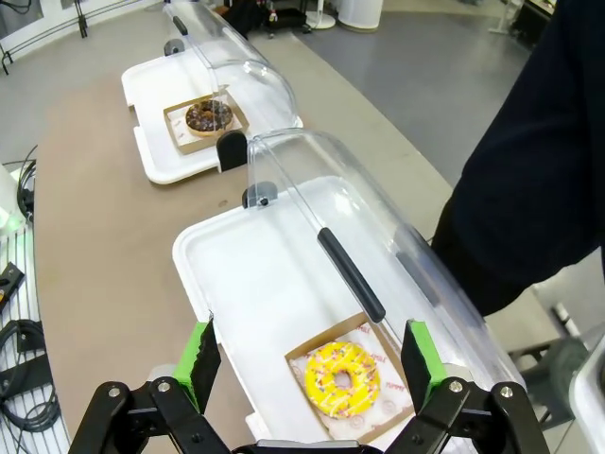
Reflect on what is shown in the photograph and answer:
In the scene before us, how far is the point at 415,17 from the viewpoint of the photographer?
3.256 m

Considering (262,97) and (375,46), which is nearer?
(262,97)

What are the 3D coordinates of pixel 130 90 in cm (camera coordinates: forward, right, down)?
(68.4, -40.2, -33.7)

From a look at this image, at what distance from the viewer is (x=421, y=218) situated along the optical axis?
168.9cm

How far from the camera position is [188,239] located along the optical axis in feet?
1.574

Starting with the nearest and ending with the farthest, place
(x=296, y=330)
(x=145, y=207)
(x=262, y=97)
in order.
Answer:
(x=296, y=330)
(x=145, y=207)
(x=262, y=97)

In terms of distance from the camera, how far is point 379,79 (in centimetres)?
237.8

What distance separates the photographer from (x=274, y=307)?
1.484 feet

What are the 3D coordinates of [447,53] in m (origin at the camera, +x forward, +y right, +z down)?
(2.796, 1.410, -1.756)

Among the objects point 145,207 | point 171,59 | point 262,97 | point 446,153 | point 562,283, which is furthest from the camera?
point 446,153

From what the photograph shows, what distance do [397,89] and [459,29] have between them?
200.6cm

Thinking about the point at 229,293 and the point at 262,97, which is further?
the point at 262,97

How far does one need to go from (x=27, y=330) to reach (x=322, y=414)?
0.601m

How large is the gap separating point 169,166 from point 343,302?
379 millimetres

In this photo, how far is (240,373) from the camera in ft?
1.307

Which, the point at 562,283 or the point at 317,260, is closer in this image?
the point at 317,260

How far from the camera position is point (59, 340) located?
402mm

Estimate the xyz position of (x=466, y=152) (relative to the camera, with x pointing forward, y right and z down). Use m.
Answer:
(2.013, 1.068, -0.531)

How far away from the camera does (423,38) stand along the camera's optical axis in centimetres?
293.0

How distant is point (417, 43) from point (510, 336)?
108.28 inches

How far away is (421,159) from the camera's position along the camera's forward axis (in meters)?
1.927

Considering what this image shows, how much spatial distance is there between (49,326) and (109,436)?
48.8cm

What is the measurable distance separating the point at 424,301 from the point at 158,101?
0.684 metres
